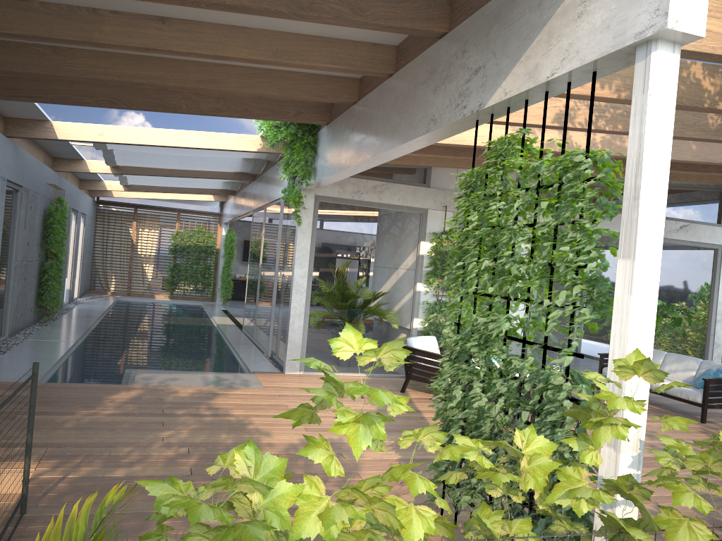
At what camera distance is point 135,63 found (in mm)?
6037

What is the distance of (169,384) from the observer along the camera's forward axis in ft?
25.3

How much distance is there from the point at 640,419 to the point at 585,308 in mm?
531

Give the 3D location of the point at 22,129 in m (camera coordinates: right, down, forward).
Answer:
(-4.95, -2.07, 9.15)

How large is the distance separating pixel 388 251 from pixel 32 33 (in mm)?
5860

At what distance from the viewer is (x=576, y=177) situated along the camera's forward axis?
3.10m

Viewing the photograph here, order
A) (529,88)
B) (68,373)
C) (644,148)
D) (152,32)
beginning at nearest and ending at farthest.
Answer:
(644,148)
(529,88)
(152,32)
(68,373)

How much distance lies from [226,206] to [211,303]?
10.9 feet

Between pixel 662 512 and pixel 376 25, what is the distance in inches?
142

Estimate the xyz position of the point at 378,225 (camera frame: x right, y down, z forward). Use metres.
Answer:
(0.27, -0.69, 9.55)

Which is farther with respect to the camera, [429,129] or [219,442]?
[219,442]

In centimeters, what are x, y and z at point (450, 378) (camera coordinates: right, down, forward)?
(58, 70, 402)

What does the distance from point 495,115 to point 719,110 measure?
2744mm

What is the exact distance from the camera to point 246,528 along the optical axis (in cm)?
136

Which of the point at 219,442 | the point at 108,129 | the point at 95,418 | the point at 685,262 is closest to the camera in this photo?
the point at 219,442

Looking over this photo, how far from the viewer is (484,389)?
3.81 metres

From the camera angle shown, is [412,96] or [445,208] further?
[445,208]

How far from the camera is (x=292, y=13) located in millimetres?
4236

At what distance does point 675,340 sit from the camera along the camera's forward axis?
1132cm

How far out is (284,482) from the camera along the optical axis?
60.6 inches

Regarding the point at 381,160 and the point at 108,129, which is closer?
the point at 381,160

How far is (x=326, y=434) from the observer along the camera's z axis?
19.9 ft

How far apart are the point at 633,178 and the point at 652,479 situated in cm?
395
